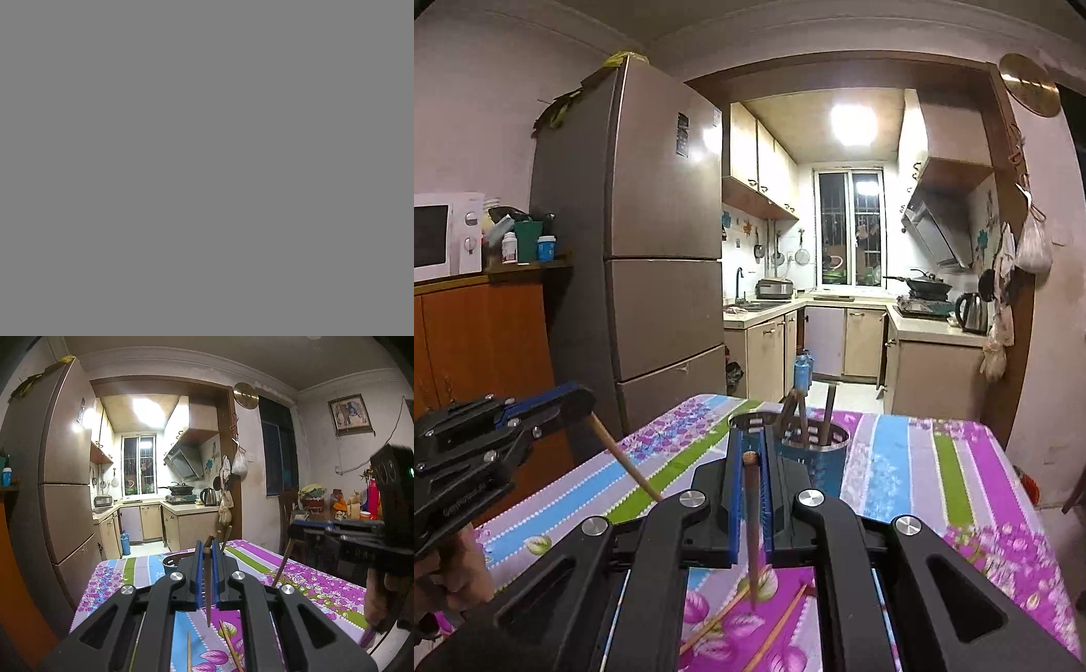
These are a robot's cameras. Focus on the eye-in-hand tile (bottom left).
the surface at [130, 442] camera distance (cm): 298
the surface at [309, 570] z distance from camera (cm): 44
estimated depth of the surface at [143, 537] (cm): 282
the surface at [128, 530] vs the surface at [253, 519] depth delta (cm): 106
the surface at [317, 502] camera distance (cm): 170
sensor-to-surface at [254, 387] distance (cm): 150
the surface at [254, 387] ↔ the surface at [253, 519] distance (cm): 163
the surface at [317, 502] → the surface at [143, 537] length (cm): 292
